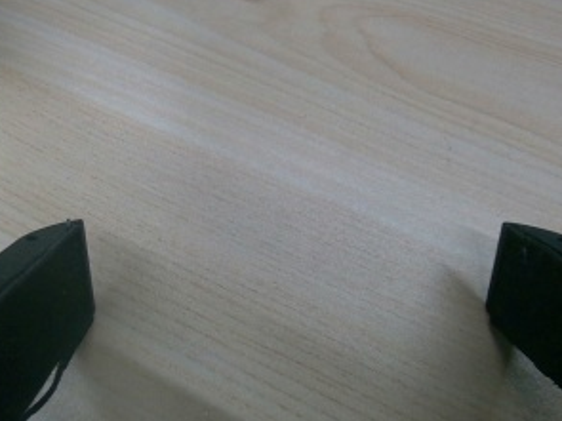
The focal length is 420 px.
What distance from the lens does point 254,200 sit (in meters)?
0.11

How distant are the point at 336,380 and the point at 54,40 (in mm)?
133

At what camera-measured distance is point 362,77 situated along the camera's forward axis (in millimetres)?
131

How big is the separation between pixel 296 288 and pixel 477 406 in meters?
0.05

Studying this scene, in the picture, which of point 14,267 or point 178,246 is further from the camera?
point 178,246

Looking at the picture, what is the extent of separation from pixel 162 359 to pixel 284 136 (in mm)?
67

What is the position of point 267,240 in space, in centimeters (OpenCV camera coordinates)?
(-0.4, 0.8, 10.5)

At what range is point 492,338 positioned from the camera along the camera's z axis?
0.324 feet

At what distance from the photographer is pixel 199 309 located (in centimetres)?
9.6

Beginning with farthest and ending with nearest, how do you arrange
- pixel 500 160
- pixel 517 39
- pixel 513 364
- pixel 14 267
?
pixel 517 39 > pixel 500 160 > pixel 513 364 > pixel 14 267

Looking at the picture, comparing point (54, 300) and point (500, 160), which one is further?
point (500, 160)

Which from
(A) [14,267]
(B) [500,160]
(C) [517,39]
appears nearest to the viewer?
(A) [14,267]

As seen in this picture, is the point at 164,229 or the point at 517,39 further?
the point at 517,39

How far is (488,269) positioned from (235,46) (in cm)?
9.9

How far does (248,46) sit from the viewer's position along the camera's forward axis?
0.441ft

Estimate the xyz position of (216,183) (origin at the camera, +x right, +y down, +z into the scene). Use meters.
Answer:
(-0.018, -0.007, 0.111)

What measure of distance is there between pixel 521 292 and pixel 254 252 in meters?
0.06

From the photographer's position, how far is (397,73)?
0.437ft

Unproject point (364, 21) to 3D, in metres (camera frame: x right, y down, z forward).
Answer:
(0.028, -0.065, 0.143)

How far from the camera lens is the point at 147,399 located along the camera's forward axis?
87mm

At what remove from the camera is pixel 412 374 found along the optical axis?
94mm

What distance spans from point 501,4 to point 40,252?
6.52 inches

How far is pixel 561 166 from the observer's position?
4.78 inches
